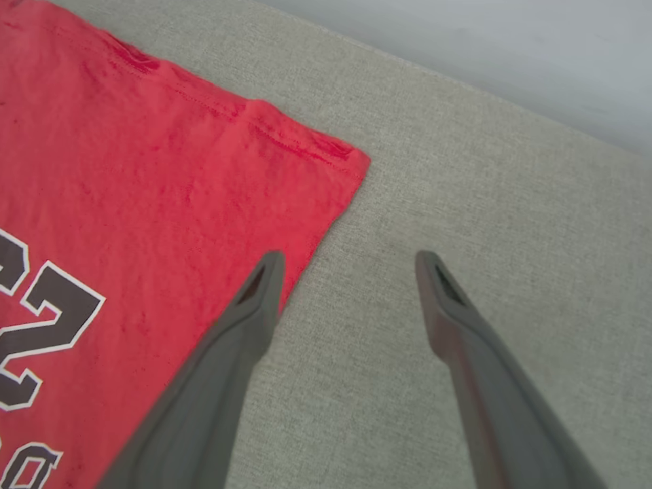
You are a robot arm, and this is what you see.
Of point (365, 272) and point (184, 447), the one sitting further away is point (365, 272).
Point (271, 104) lies at roughly 8.7 inches from the camera.
The distance from the camera to point (410, 117) comes out to 8.9 inches.
